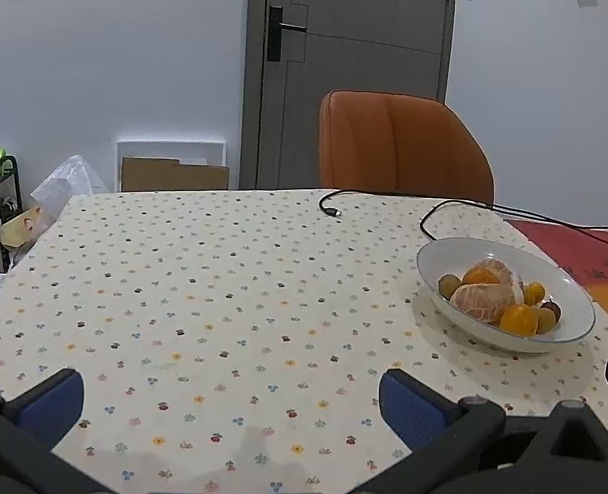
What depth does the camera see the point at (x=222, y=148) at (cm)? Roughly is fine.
182
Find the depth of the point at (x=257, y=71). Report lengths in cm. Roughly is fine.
172
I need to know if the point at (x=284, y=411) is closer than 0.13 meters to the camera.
no
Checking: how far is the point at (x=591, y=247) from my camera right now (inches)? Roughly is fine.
27
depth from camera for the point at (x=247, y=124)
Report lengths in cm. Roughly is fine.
180
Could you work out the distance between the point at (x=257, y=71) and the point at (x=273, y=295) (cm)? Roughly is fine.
150
